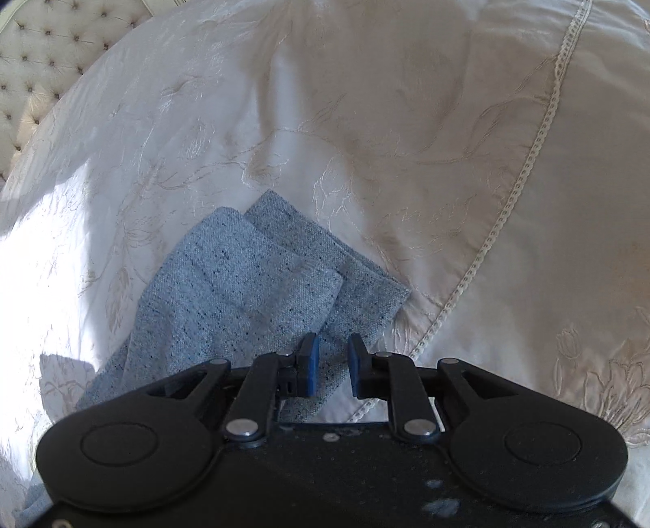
1. the point at <400, 377> further than 63 mm from cam
Return a boolean.
true
2. Need to know if the point at <361, 163> is further from the camera than the point at <150, 130>. Return a boolean.
false
3. In this image, which is closer: the point at <169, 49> or the point at <504, 367>? Answer in a sentence.
That's the point at <504, 367>.
4. What depth does the camera see the point at <313, 12> at, in millimeters? Tell me briefly.
Maybe 219 mm.
5. Depth reading at the point at <356, 143>, in millimeters? Tell me briefly.
Roughly 213 mm.
6. What distance separates the point at <150, 130> from the point at <400, 377>, in millimeters? Answer in a sentence.
I get 437 mm.
7. Measure how far the point at <169, 49> and the point at <313, 12> are from each other. (Unit: millimeters) Tell me briefly.
~545 mm
